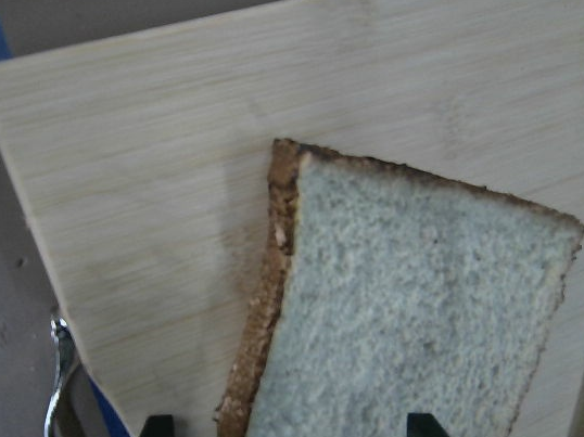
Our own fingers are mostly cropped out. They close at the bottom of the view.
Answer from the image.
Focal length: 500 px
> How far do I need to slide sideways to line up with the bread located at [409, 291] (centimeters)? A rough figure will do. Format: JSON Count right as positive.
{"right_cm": 3}
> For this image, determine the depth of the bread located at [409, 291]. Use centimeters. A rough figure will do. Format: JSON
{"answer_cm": 15}
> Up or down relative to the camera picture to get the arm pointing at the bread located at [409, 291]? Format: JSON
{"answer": "up"}
